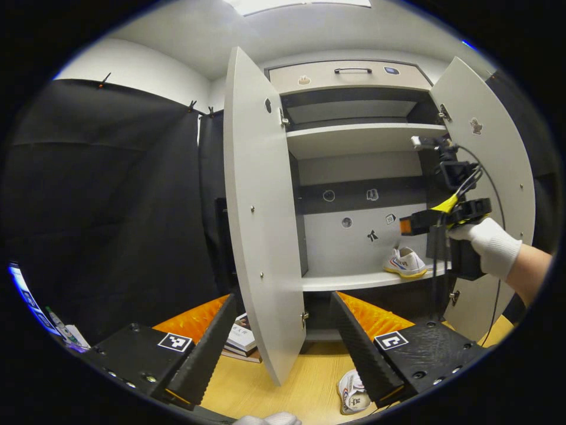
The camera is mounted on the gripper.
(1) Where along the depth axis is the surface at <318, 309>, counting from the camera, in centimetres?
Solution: 58.7
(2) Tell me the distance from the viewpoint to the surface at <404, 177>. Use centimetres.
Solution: 59.2
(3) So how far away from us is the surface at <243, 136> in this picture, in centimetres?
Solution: 22.4
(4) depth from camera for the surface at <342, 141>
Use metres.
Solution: 0.491
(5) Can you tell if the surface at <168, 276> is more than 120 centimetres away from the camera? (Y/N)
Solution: N.
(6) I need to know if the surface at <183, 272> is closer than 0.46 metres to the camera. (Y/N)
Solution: N.
